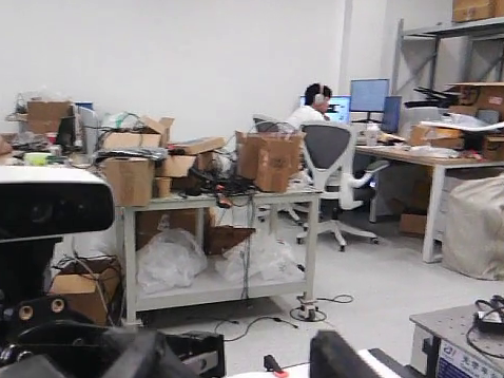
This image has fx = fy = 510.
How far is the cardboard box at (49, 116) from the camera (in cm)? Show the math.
True size ≈ 20.0 cm
Opposite edges: (49, 101), (49, 131)
Size in the image = 131 − 101 = 30 px
Distance from the camera = focal length × true size / size in the image = 510 × 20.0 / 30 = 340.0 cm
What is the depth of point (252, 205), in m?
2.598
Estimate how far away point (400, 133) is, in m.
4.384
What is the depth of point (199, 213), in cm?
301.4
